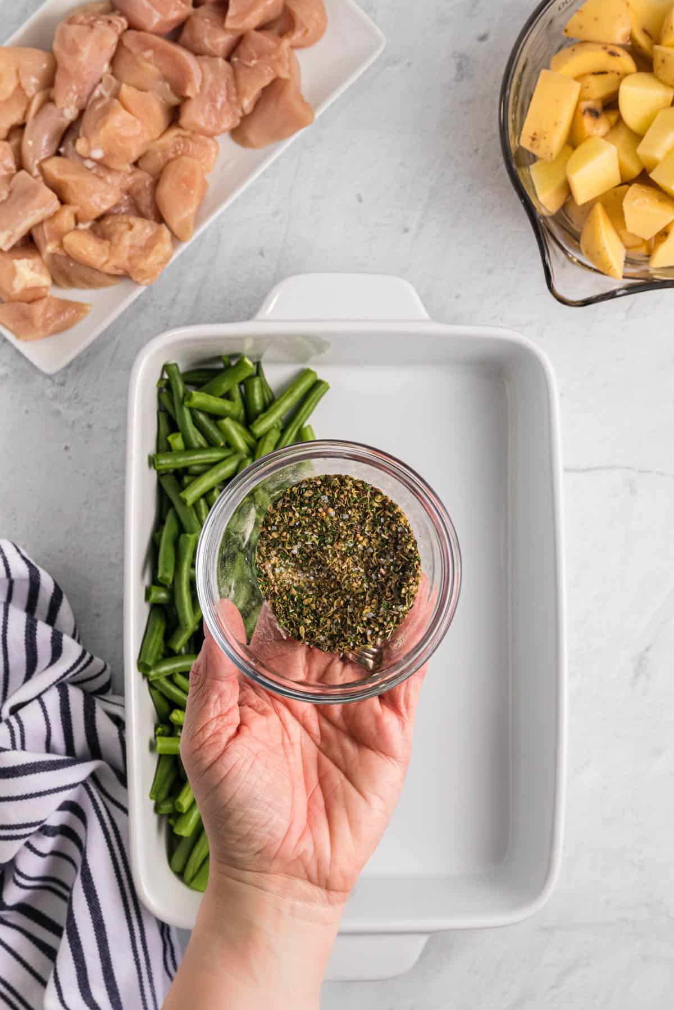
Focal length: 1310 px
Does the small glass bowl at (x=238, y=563) measure wider than 200 millimetres across? (Y/N)
N
Does the white ceramic baking dish at (x=488, y=643) measure wider than 100 millimetres across? (Y/N)
Y
Does the raw chicken piece at (x=123, y=247) measure wider than 14 millimetres across? (Y/N)
Y
Give an estimate of the overall length of the raw chicken piece at (x=123, y=247).
56 millimetres
Give the depth of the small glass bowl at (x=238, y=563) relative to the camera.
580 millimetres
Check the length of the white ceramic baking dish at (x=488, y=643).
329 millimetres
Length of the yellow potato piece at (x=550, y=115) (longest side)?
41 millimetres
what's the real distance the white ceramic baking dish at (x=488, y=643) to the raw chicken piece at (x=123, y=247)
275 millimetres
